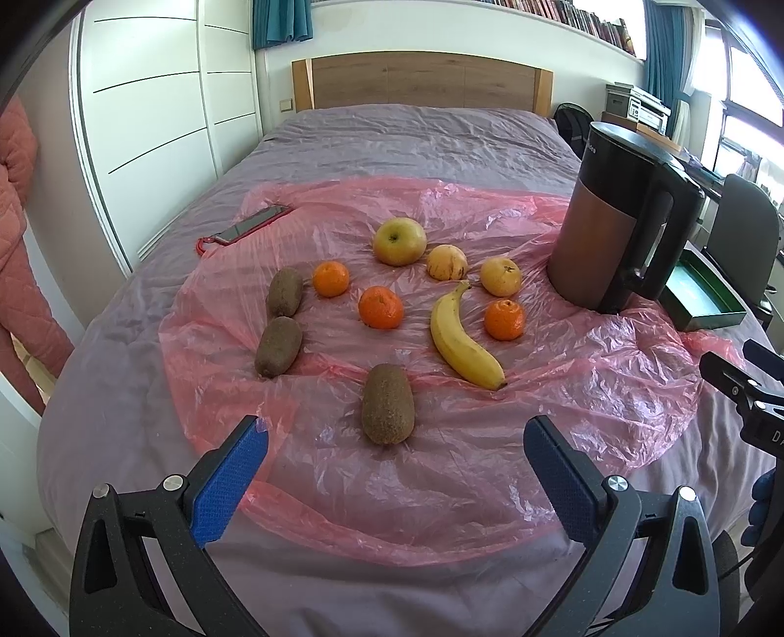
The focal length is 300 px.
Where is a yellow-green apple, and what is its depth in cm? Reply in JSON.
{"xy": [399, 241], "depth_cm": 37.5}
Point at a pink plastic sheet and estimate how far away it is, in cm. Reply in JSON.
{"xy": [563, 392], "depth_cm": 23.8}
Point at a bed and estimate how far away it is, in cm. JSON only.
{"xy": [416, 142], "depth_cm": 92.2}
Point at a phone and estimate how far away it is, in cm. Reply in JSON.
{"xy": [252, 223], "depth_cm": 52.0}
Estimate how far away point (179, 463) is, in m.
0.20
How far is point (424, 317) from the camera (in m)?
0.32
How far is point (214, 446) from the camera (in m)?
0.21
